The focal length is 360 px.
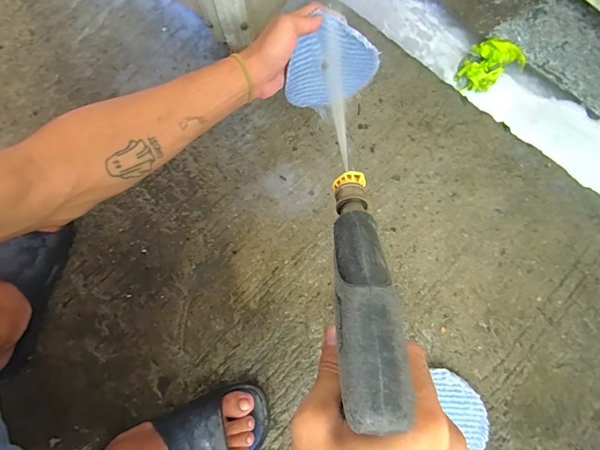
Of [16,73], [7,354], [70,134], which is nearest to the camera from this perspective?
[70,134]

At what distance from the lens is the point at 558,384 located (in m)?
0.53

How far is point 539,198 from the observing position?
1.870 ft

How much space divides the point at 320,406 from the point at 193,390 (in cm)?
41.6

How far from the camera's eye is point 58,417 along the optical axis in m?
0.53

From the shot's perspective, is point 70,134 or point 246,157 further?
point 246,157

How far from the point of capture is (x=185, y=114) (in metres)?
0.37

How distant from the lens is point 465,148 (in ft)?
1.92

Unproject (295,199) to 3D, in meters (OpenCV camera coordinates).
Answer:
(-0.007, -0.041, 0.575)

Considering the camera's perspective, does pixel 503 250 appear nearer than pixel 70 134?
No

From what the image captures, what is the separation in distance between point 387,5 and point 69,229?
714mm

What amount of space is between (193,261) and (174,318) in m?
0.09

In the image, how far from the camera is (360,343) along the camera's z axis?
17.0 centimetres

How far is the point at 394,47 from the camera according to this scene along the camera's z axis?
613 mm

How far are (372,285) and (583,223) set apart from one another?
22.06 inches

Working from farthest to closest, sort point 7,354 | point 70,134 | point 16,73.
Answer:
1. point 16,73
2. point 7,354
3. point 70,134

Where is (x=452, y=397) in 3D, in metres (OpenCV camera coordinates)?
(0.221, 0.251, 0.520)

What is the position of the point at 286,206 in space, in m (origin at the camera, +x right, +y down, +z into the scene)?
(-0.021, -0.030, 0.575)

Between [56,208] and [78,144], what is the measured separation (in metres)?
0.06

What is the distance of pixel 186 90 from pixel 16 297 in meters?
0.39

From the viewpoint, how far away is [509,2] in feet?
2.23

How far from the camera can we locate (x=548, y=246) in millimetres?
563
